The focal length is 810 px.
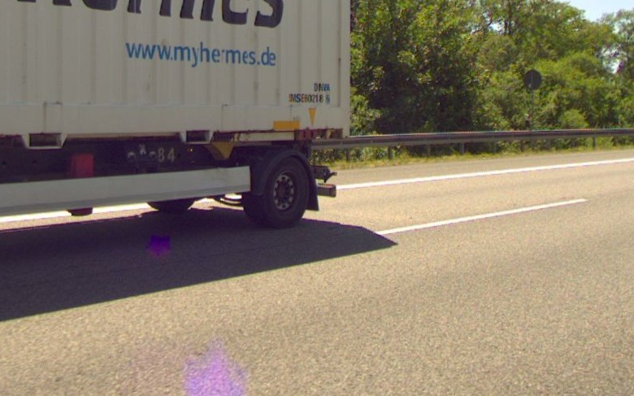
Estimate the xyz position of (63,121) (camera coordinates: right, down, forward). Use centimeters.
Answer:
(-240, -68, 742)

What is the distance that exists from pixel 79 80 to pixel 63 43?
375 millimetres

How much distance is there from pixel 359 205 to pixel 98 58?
18.7ft

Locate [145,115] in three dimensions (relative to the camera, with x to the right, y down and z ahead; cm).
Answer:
(-177, -81, 820)

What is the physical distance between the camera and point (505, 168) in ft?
68.3

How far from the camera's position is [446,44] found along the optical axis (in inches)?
1244

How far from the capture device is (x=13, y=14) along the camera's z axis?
22.6 ft

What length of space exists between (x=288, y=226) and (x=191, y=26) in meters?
2.75

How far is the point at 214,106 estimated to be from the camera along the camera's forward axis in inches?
353

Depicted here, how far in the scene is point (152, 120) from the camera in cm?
830

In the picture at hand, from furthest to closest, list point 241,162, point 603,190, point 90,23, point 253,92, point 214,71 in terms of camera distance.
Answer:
point 603,190 > point 241,162 > point 253,92 > point 214,71 > point 90,23

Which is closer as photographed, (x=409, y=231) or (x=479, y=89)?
(x=409, y=231)

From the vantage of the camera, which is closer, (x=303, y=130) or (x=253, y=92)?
(x=253, y=92)

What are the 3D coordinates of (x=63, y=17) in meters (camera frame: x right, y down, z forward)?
(-2.40, -1.65, 7.36)

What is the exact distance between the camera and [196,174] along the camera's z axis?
903cm

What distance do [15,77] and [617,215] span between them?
864 cm

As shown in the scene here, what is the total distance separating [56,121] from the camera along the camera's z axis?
24.1ft

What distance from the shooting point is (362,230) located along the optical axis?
9926 millimetres

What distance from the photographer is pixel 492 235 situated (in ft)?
32.8

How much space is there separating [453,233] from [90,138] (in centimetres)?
429

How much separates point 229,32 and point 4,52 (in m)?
2.97

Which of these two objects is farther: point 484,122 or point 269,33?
point 484,122

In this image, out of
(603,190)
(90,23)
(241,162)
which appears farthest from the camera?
(603,190)
